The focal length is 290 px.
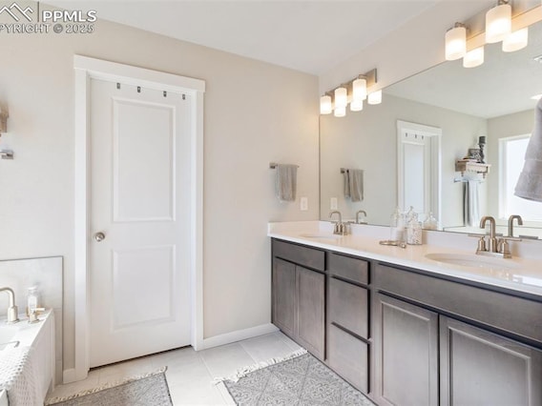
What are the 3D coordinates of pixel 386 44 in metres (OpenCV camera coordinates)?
(0.87, -1.19, 2.17)

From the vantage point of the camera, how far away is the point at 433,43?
6.02ft

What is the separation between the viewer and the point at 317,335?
6.67 ft

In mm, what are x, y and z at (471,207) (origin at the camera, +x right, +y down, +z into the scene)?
(1200, 26, 1707)

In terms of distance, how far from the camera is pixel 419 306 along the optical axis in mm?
1346

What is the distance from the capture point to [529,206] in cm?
143

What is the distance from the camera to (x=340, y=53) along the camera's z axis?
8.08 ft

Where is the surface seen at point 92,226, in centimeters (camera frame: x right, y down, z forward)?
(-124, 16, 208)

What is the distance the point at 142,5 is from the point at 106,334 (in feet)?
7.33

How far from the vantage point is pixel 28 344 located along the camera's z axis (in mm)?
1495

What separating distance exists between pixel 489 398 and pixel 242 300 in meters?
1.81

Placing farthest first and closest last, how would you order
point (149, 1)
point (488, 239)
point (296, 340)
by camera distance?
point (296, 340) → point (149, 1) → point (488, 239)

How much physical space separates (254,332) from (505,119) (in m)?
2.36

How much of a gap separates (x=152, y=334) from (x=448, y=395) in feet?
6.46

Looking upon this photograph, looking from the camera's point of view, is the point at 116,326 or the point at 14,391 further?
the point at 116,326

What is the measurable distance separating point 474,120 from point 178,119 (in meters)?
2.05

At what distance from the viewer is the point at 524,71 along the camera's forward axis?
147 cm

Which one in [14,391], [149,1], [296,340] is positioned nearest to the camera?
[14,391]

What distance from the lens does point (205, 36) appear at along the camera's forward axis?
2.24m

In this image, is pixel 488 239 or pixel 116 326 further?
pixel 116 326

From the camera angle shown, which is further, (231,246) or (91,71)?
(231,246)

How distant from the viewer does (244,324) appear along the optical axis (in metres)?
2.54

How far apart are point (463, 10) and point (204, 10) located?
1.58 meters
